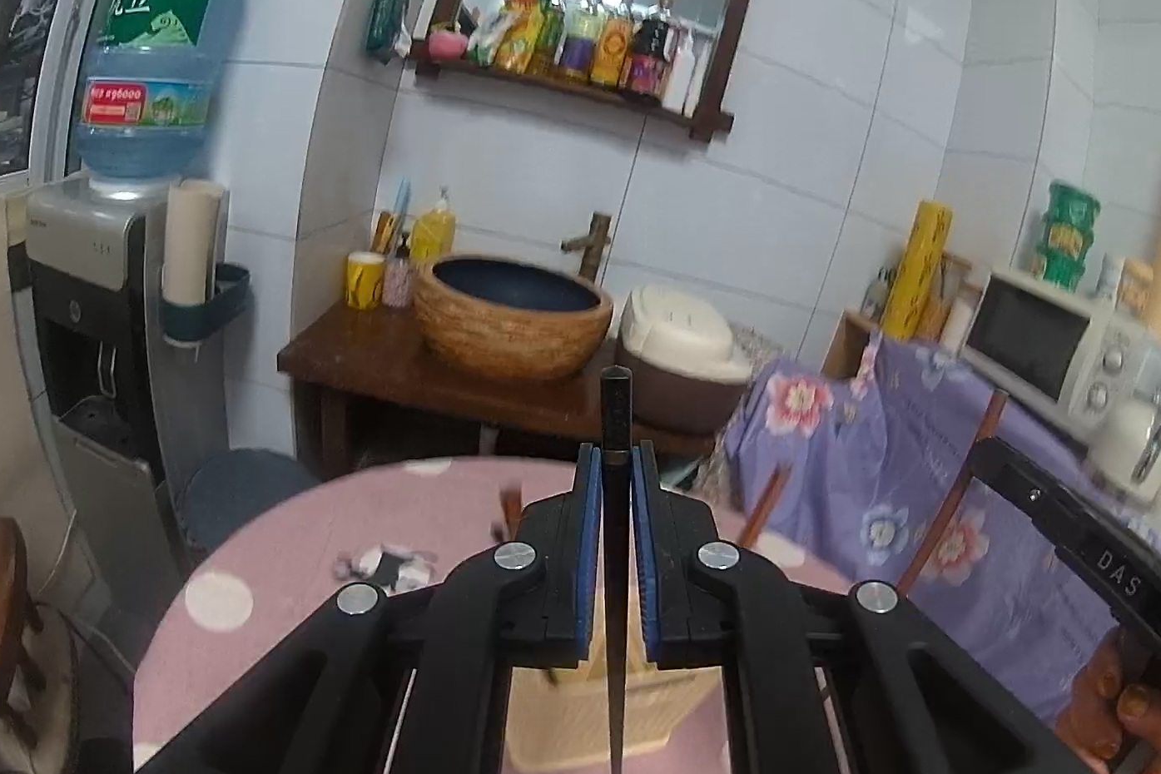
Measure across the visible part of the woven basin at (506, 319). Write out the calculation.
Actual size ≈ 34.4 cm
Edge pixels: (414, 297), (600, 343)
Apparent size = sqrt((600 - 414)^2 + (343 - 297)^2) = 192 px
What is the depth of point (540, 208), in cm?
116.6
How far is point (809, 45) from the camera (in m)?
1.097
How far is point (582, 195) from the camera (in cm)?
116.9
